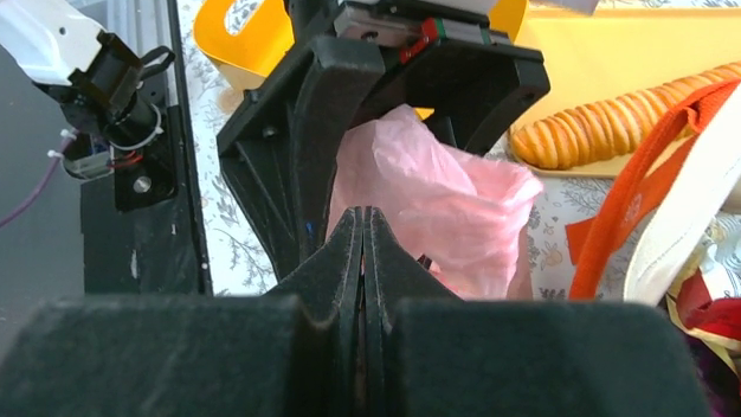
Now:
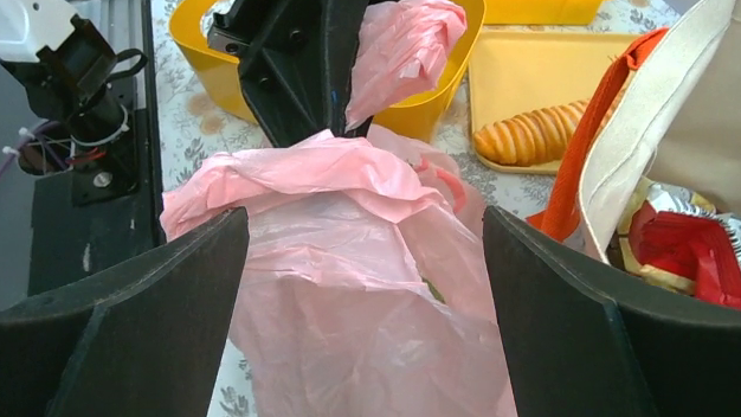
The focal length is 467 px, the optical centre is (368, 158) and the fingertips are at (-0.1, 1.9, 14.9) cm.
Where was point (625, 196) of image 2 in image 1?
[675, 269]
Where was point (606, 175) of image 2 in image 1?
[655, 257]
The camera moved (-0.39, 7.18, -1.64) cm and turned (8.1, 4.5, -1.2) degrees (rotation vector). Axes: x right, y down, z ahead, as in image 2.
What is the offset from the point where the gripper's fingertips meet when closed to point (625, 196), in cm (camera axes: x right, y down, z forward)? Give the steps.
Match in image 1: (675, 269)
Lens distortion: small
Without the rotation = (675, 269) rotated by (-8.1, -4.5, 1.2) degrees = (634, 341)
Shift in y = 341 - 196 = 145 px
Pixels from centre = 341 - 158 = 183 px
Depth = (focal length · move down - pixels from centre · move ahead) / shift = (467 · 7.18 - 183 · (-1.64)) / 145 = (3353.06 - (-300.12)) / 145 = 3653.18 / 145 = 25.2 cm
Right of the camera = (x - centre x) · depth / focal length = (625 - 368) · 25.2 / 467 = 13.9 cm
Down from the camera = (y - centre y) · depth / focal length = (196 - 158) · 25.2 / 467 = 2.1 cm
From the fingertips = (right, down, depth) - fingertips = (13.9, 2.1, 25.2) - (-0.1, 1.9, 14.9) = (14.0, 0.2, 10.3) cm
Between the fingers? no
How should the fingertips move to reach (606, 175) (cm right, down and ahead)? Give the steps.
Match in image 1: (655, 257)
Lens distortion: small
Without the rotation = (655, 257) rotated by (-8.1, -4.5, 1.2) degrees = (614, 328)
Shift in y = 328 - 175 = 153 px
Pixels from centre = 328 - 158 = 170 px
Depth = (focal length · move down - pixels from centre · move ahead) / shift = (467 · 7.18 - 170 · (-1.64)) / 153 = (3353.06 - (-278.8)) / 153 = 3631.86 / 153 = 23.7 cm
Right of the camera = (x - centre x) · depth / focal length = (606 - 368) · 23.7 / 467 = 12.1 cm
Down from the camera = (y - centre y) · depth / focal length = (175 - 158) · 23.7 / 467 = 0.9 cm
From the fingertips = (right, down, depth) - fingertips = (12.1, 0.9, 23.7) - (-0.1, 1.9, 14.9) = (12.2, -1.0, 8.8) cm
Between the fingers? no
